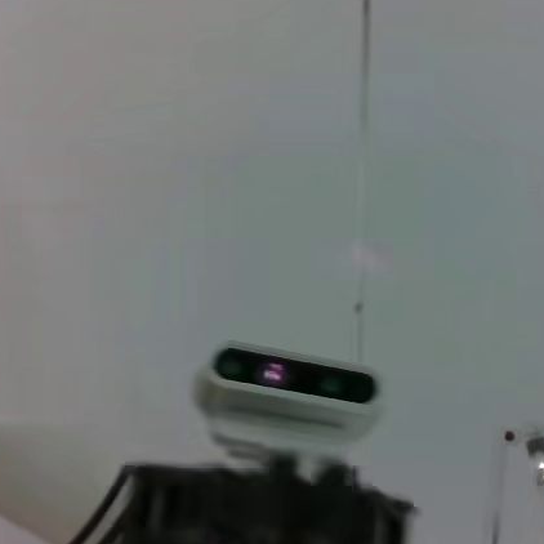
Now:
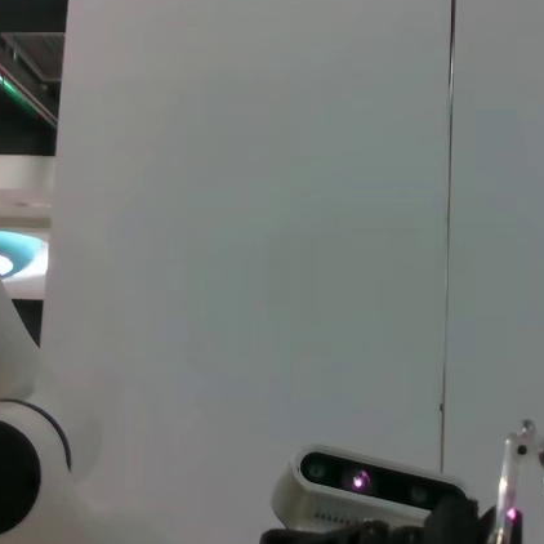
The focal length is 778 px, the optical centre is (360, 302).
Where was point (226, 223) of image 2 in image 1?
[131, 131]
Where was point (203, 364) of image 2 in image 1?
[115, 277]
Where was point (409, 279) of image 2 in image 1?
[323, 189]
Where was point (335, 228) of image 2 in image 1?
[247, 137]
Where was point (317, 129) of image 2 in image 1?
[224, 31]
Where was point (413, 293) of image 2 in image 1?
[327, 203]
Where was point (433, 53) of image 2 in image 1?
out of view
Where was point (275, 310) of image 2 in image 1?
[187, 221]
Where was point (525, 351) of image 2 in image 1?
[437, 259]
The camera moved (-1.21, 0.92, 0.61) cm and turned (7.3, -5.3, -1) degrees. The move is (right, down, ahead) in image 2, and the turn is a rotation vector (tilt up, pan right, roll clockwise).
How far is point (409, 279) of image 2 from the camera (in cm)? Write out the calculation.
In image 1: (323, 189)
Lens distortion: small
Corrected for the turn = (323, 189) rotated by (-7.3, 5.3, 1) degrees = (396, 289)
Parallax in x = 396 - 409 = -13 px
Pixels from centre = 396 - 360 = 36 px
Depth = (focal length * move right - pixels from centre * move ahead) / parallax = (778 * (-1.21) - 36 * 0.61) / (-13) = (-941.38 - 21.96) / (-13) = -963.34 / (-13) = 74.1 cm
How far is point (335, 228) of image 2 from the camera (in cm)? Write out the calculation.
In image 1: (247, 137)
Lens distortion: small
Corrected for the turn = (247, 137) rotated by (-7.3, 5.3, 1) degrees = (323, 238)
Parallax in x = 323 - 335 = -12 px
Pixels from centre = 323 - 360 = -37 px
Depth = (focal length * move right - pixels from centre * move ahead) / parallax = (778 * (-1.21) - (-37) * 0.61) / (-12) = (-941.38 - (-22.57)) / (-12) = -918.81 / (-12) = 76.6 cm
